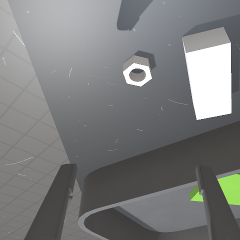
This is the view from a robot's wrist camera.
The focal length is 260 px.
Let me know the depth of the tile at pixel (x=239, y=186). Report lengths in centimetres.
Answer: 31.3 centimetres
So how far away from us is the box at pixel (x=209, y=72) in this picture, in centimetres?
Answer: 17.4 centimetres
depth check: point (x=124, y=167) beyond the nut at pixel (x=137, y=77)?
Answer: yes
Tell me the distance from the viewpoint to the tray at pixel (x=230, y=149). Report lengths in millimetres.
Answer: 229 millimetres
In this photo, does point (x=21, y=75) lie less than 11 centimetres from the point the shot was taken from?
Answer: no
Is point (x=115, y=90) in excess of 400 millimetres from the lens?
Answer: no
